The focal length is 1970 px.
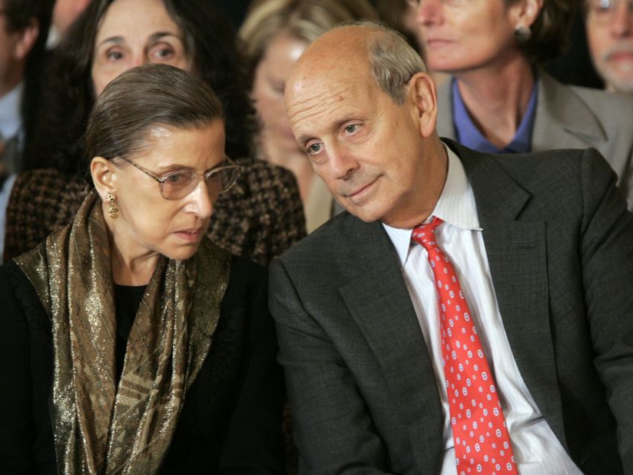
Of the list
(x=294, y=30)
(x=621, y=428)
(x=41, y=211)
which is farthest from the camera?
(x=294, y=30)

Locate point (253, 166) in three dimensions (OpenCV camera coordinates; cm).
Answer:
(-20, -23, 640)

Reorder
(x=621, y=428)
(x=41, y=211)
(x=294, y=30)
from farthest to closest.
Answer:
(x=294, y=30) → (x=41, y=211) → (x=621, y=428)

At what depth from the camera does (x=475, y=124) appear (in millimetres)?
7187

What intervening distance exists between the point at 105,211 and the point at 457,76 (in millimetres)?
2627

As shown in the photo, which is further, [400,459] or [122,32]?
[122,32]

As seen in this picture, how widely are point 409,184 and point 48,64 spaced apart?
8.28 ft

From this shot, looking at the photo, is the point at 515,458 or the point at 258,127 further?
the point at 258,127

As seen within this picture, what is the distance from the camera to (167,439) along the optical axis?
4668 millimetres

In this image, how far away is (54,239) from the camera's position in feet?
16.1

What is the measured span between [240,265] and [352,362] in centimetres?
62

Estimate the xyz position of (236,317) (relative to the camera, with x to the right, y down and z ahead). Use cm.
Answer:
(-21, 21, 502)

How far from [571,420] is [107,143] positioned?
1.28 m

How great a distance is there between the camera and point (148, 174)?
15.0 ft

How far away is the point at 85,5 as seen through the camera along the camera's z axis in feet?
22.3

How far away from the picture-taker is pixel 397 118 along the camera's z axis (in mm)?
4758

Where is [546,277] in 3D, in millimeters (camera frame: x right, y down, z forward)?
(546, 96, 4667)

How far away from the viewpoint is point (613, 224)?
15.6 feet

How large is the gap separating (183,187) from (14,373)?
0.60 meters

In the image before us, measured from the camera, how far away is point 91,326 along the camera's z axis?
186 inches

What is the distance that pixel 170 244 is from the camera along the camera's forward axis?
15.5 feet

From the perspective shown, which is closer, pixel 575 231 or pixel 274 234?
pixel 575 231

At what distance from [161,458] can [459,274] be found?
0.86m
